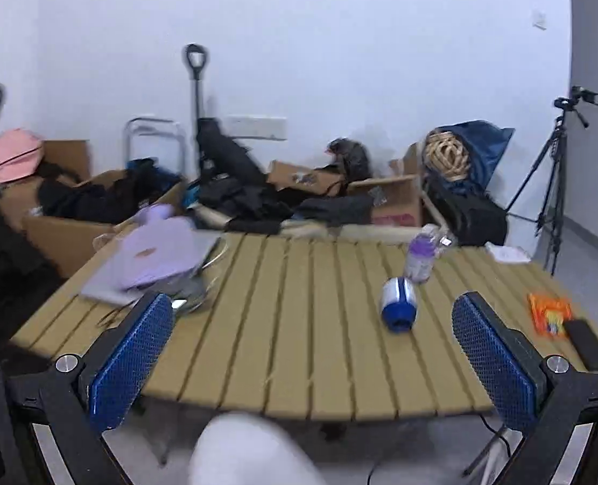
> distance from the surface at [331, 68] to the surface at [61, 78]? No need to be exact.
Approximately 131 cm
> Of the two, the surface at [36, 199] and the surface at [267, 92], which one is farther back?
The surface at [267, 92]
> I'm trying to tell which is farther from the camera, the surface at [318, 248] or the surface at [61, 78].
The surface at [61, 78]
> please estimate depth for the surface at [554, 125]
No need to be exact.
Approximately 120 cm
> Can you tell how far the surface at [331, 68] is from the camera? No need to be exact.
Approximately 116 cm
